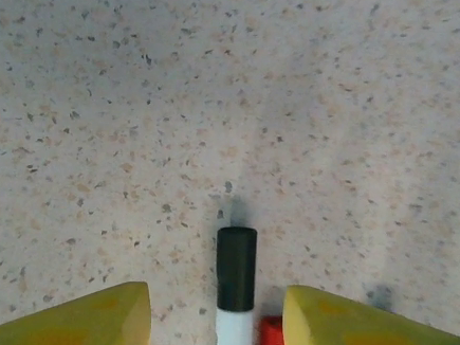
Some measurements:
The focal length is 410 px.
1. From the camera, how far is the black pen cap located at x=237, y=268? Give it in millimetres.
Approx. 157 mm.
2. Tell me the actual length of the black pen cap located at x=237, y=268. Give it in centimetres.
Approx. 3.2 cm.
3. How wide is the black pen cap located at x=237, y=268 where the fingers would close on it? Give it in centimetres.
Approx. 1.5 cm.
